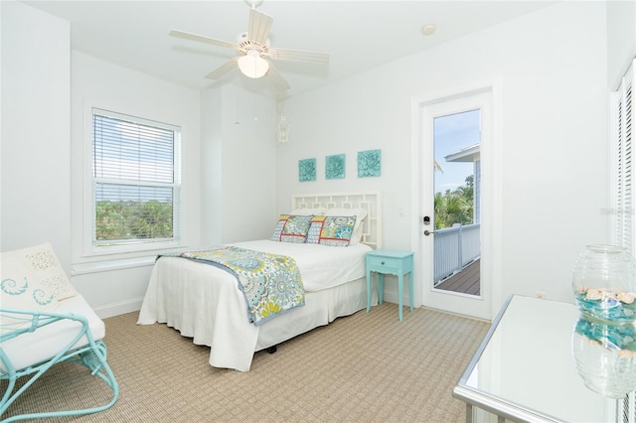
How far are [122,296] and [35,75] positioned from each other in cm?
223

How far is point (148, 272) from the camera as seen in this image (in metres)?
3.55

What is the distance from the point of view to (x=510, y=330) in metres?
1.35

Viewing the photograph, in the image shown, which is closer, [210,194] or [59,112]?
[59,112]

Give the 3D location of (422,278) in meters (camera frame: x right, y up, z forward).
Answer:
(1.16, -0.74, 3.36)

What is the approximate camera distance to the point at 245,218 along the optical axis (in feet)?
14.3

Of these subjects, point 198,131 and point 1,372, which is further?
point 198,131

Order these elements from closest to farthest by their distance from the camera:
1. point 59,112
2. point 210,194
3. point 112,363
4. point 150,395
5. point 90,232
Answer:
1. point 150,395
2. point 112,363
3. point 59,112
4. point 90,232
5. point 210,194

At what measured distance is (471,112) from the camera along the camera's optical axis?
3.09 metres

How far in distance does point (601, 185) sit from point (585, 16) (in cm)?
135

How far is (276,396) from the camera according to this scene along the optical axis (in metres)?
1.81

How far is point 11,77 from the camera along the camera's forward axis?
2.45m

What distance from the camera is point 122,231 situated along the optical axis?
3.66 metres

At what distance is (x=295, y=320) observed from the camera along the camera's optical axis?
8.34 ft

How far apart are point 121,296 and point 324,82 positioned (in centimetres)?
356

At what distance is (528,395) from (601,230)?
2.22m

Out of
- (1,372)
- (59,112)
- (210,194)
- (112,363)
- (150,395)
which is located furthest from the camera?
(210,194)

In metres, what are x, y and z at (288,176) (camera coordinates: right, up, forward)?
(-0.45, 0.54, 4.62)

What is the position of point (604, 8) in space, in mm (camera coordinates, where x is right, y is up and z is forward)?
(2210, 1567, 2340)

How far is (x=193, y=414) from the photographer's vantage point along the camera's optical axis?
1659 millimetres

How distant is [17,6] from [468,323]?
15.7 feet

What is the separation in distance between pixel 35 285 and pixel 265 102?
11.8 ft

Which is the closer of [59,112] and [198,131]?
[59,112]
